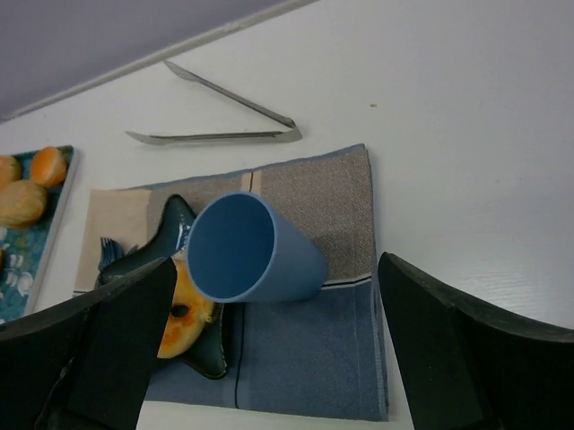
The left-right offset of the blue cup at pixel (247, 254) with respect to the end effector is 3.3cm left.
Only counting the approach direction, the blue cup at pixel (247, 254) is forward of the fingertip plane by 10.9cm.
